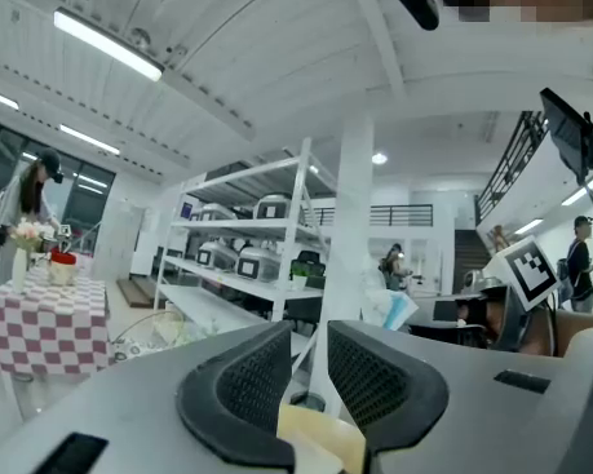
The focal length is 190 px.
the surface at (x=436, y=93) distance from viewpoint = 126cm
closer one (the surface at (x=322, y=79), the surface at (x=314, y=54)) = the surface at (x=314, y=54)
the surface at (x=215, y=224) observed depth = 159cm
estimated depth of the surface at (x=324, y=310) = 136cm
